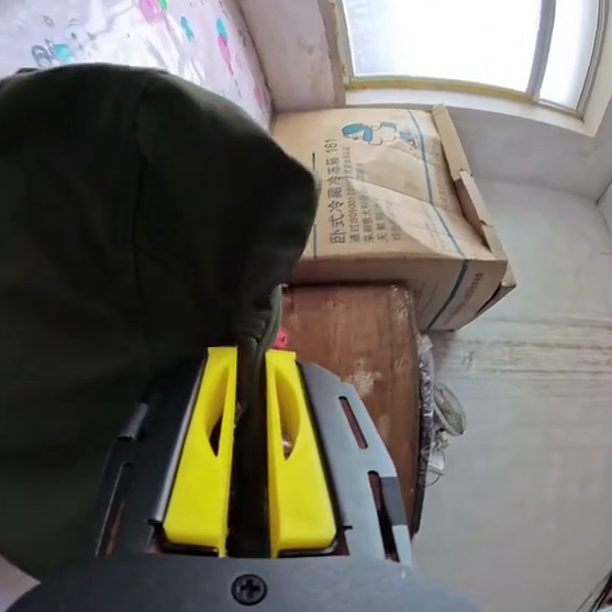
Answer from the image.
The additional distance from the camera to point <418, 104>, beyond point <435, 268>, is 1.9 feet.
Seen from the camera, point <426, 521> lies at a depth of 4.6 feet.
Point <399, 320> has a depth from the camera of 3.9 feet.
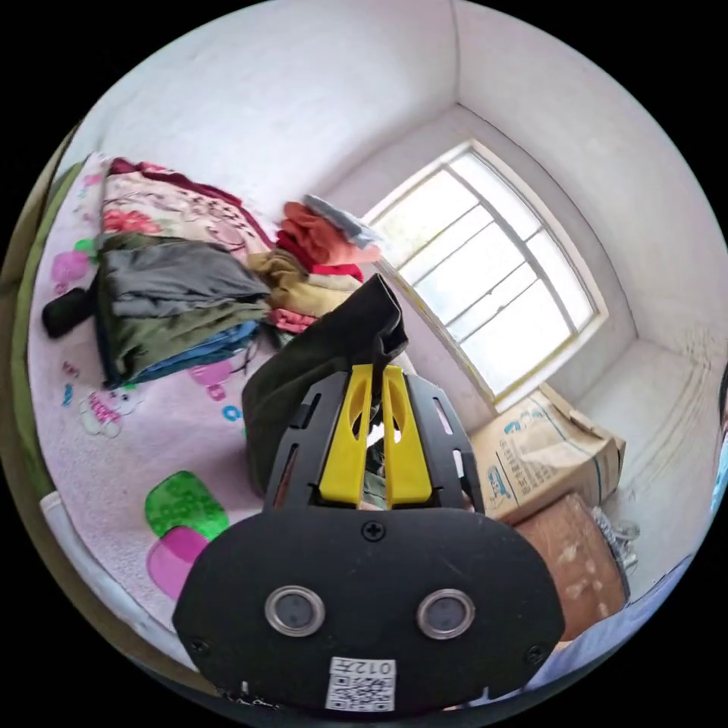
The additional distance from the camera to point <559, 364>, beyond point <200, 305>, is 5.1 feet.
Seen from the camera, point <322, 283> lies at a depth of 2.3 feet.
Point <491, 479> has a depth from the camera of 4.7 feet.
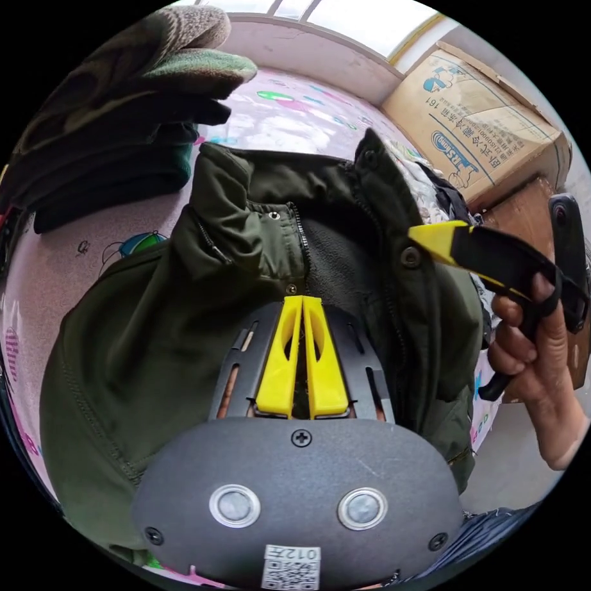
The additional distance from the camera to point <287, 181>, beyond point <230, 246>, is 0.3 feet.
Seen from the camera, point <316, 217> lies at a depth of 0.7 feet.
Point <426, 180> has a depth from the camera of 1.6 feet.
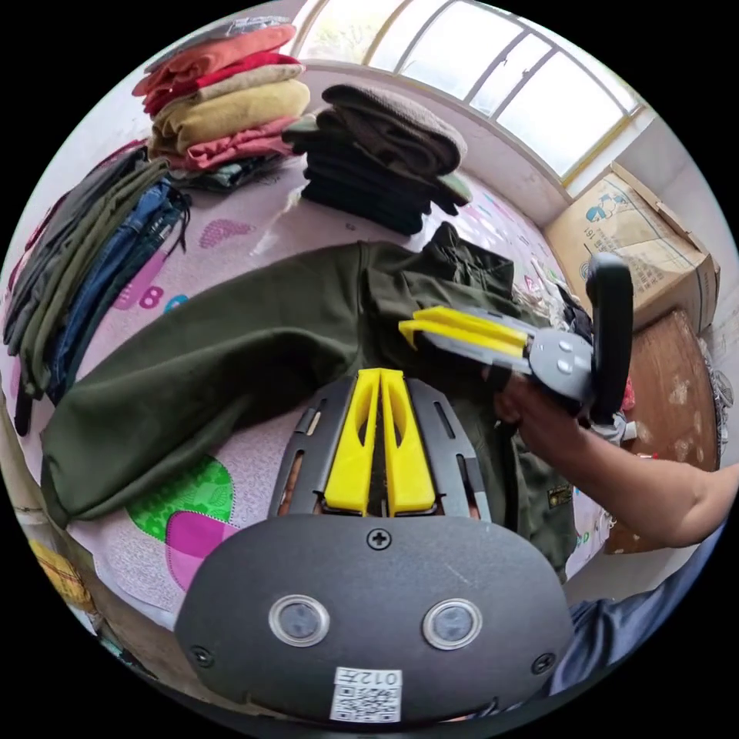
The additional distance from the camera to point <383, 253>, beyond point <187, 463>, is 0.6 feet.
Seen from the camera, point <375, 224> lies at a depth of 1.4 feet.
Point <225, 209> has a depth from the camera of 1.0 feet.
